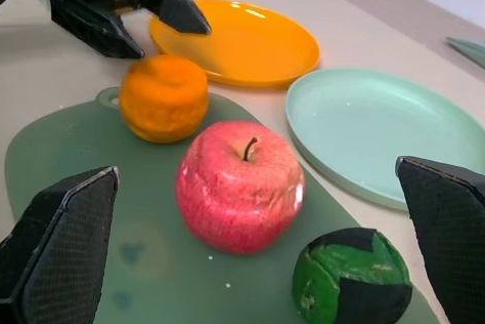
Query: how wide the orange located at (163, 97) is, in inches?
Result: 2.6 in.
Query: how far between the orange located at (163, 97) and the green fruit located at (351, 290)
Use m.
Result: 0.175 m.
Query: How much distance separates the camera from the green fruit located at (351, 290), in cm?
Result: 19.7 cm.
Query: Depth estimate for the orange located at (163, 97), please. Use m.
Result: 0.289 m.
